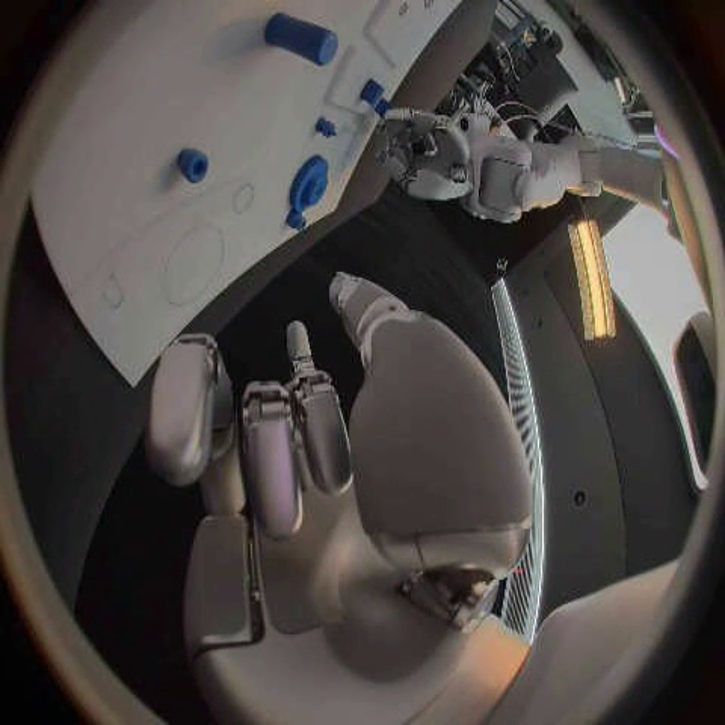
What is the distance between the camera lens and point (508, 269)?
2105 millimetres

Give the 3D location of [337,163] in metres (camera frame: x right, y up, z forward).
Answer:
(-0.029, 0.232, 0.242)

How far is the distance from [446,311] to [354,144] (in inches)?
52.99

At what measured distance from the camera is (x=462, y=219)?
203.9 centimetres

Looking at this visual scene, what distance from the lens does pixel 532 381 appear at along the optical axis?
1350 millimetres

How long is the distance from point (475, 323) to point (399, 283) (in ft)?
3.00

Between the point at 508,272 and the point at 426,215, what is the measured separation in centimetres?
128.0

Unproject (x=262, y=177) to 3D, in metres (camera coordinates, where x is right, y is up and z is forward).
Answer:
(-0.084, 0.132, 0.141)

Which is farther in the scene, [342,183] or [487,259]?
[487,259]

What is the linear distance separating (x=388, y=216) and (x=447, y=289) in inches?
26.37

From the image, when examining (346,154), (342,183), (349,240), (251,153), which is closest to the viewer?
(251,153)

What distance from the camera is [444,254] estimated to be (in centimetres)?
178.5

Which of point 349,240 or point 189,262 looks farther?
point 349,240

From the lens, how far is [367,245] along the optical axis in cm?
115.7

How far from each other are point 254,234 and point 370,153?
0.957 feet

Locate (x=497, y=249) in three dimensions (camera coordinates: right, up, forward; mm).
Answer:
(1750, 1132, 2048)

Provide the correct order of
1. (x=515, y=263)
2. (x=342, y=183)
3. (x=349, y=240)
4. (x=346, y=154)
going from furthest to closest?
(x=515, y=263) > (x=349, y=240) > (x=342, y=183) > (x=346, y=154)

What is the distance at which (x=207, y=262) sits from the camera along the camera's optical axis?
0.14 metres

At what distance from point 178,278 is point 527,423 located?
1882 millimetres

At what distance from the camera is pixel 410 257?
138.2 centimetres

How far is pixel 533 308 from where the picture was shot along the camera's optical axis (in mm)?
1614

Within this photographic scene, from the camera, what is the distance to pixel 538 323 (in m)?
1.50

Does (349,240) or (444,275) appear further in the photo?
(444,275)
